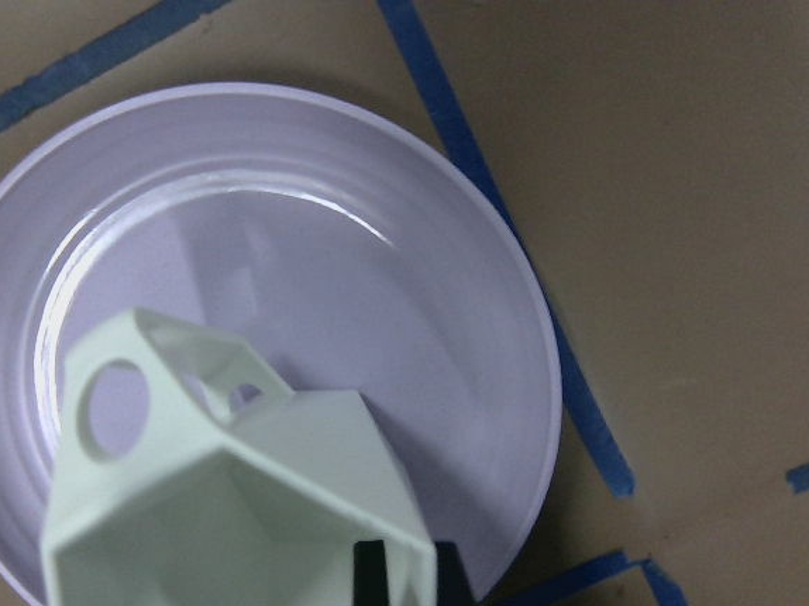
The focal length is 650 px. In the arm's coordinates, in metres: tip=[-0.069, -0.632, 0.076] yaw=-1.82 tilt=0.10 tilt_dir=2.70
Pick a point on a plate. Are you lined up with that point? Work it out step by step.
Plate: at (271, 214)
Going straight down, the gripper lands at: (412, 574)
Gap right in the picture ≈ -0.043 m
Gap up in the picture ≈ 0.086 m
Picture right, in the arm's axes = (cos(yaw), sin(yaw)) = (cos(-1.82), sin(-1.82)) = (-0.247, -0.969)
Picture up, in the arm's axes = (-sin(yaw), cos(yaw)) = (0.969, -0.247)
Move = gap right * picture right + gap up * picture up = -0.043 * (-0.247, -0.969) + 0.086 * (0.969, -0.247) = (0.094, 0.020) m
Goal = tip + move = (-0.069, -0.632) + (0.094, 0.020) = (0.025, -0.612) m
Length of the move = sqrt(0.094^2 + 0.020^2) = 0.096 m
Lined up (within 0.02 m)? 0.096 >= 0.02, so no
